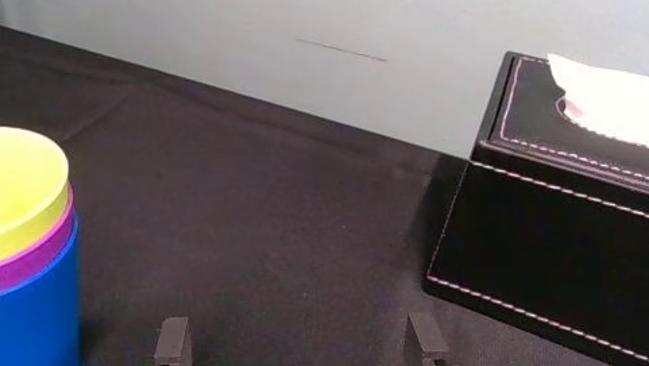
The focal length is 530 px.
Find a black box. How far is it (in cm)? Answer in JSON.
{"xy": [583, 242], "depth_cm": 23.0}
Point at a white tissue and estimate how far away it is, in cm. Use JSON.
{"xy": [624, 101], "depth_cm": 24.8}
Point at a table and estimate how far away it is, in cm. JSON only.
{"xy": [273, 201], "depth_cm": 33.9}
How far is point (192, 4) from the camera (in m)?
0.739
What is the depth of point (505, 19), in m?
0.568
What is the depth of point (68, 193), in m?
0.175
